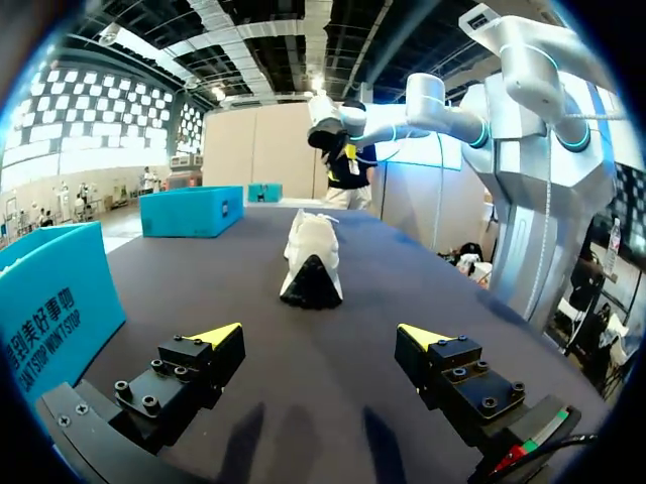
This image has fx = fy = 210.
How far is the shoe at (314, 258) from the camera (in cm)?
28.8
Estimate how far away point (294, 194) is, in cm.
248.5
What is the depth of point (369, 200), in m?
1.899
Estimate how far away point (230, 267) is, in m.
0.401
